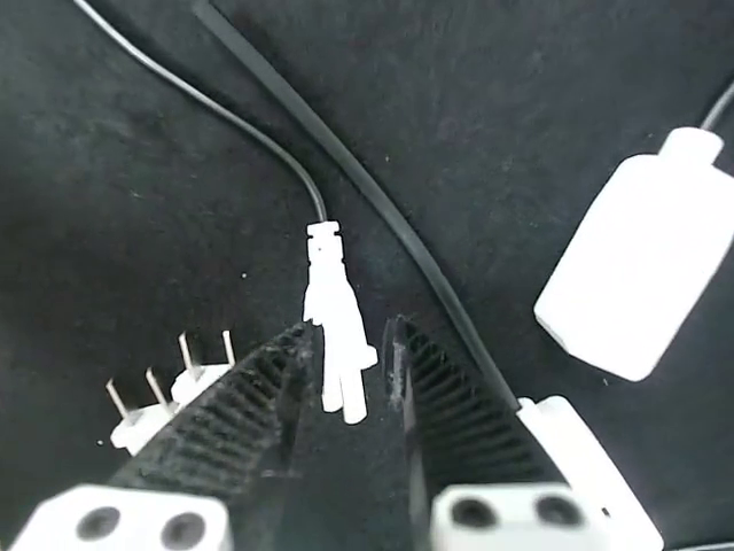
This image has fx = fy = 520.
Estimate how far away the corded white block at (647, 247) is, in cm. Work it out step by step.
Physical size ≈ 5.9 cm
Edges: (580, 359), (715, 135)
Size in pixels = √((715 − 580)² + (359 − 135)²) = 262 px
Distance from the camera = focal length × physical size ÷ size in pixels = 520 × 5.9 ÷ 262 = 11.7 cm
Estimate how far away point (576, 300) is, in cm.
12.3
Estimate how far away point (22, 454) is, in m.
0.168
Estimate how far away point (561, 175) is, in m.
0.135
